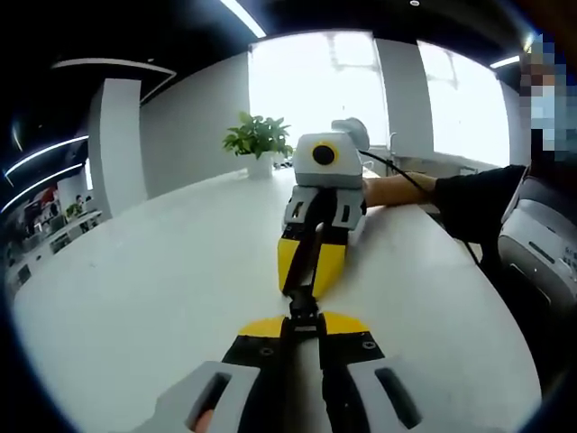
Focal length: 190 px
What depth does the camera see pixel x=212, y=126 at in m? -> 2.28 metres.
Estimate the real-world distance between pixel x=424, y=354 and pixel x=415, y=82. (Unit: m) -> 2.64 metres.
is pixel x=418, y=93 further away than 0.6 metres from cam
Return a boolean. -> True
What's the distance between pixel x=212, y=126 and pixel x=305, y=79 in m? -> 1.43 metres.
